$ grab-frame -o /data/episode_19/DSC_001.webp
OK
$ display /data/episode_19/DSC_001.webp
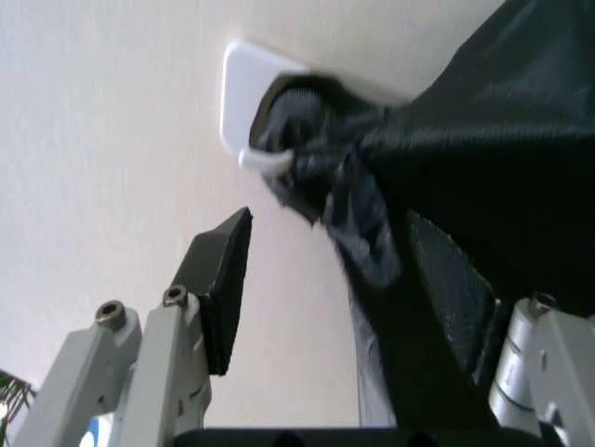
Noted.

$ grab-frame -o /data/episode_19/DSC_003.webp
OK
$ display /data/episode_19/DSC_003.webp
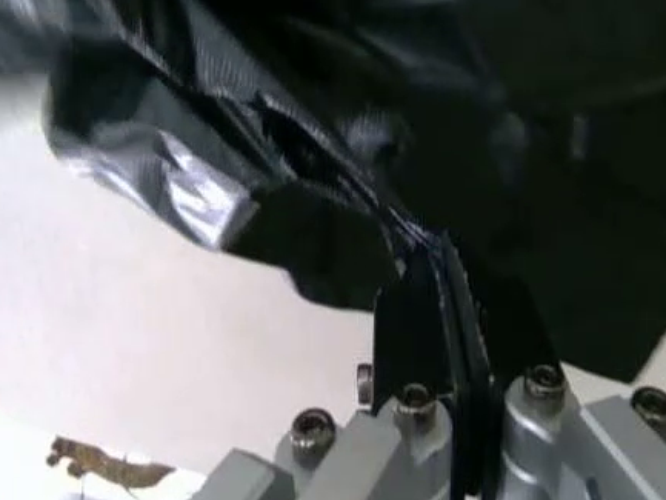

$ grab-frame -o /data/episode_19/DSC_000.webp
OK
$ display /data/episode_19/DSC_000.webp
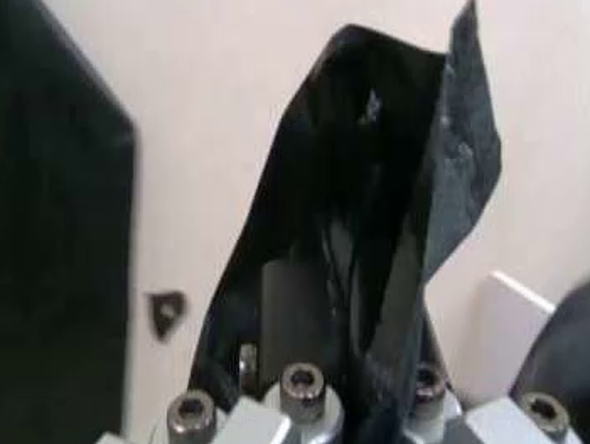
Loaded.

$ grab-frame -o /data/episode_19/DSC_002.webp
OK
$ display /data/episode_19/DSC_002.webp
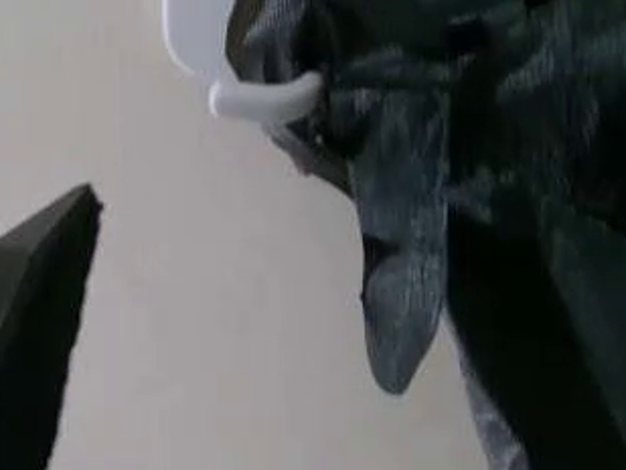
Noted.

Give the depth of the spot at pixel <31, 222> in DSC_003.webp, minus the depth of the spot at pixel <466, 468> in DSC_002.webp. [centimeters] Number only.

12.7

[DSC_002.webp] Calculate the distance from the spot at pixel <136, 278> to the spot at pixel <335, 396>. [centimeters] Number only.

8.5

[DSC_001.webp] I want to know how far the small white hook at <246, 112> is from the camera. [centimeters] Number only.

17.5

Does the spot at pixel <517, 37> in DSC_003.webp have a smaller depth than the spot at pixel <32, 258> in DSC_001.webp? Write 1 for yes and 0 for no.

1

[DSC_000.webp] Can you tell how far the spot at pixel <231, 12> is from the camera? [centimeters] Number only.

51.9

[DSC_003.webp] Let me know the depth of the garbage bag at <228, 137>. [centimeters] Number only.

21.4

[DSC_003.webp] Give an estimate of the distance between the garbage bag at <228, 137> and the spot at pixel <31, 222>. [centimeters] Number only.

25.6

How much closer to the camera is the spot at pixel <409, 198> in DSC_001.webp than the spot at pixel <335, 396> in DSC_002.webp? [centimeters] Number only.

13.3

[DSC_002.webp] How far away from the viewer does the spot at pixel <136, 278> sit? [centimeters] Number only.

25.0

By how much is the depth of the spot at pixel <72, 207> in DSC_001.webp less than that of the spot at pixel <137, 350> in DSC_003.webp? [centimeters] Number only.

21.5

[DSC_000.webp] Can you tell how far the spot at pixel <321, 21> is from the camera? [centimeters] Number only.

59.8

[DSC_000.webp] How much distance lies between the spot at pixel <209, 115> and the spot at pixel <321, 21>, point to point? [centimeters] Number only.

15.3

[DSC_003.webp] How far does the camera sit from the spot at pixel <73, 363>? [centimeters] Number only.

50.8

